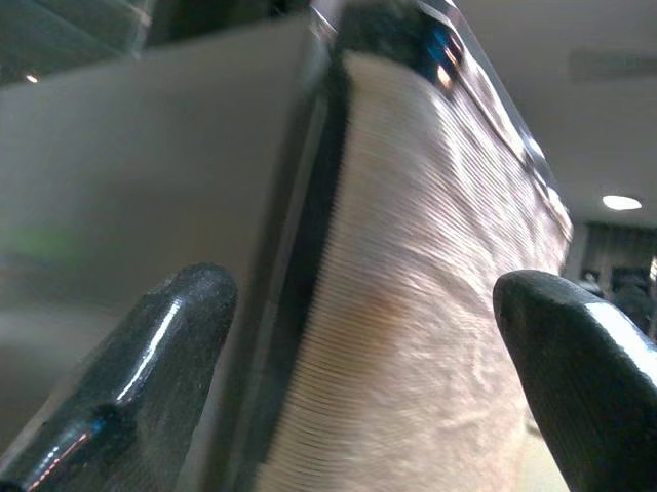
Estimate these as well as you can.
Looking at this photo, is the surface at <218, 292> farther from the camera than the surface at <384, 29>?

Nope

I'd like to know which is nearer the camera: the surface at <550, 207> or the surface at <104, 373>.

The surface at <104, 373>

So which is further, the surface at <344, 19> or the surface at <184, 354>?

The surface at <344, 19>

